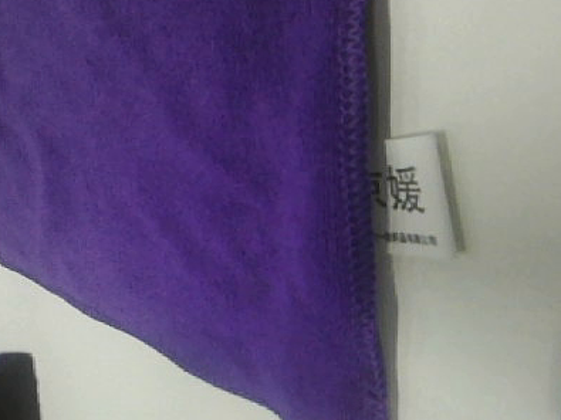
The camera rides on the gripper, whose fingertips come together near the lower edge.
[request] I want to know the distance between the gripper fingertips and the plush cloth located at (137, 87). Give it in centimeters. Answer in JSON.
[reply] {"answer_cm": 11.6}
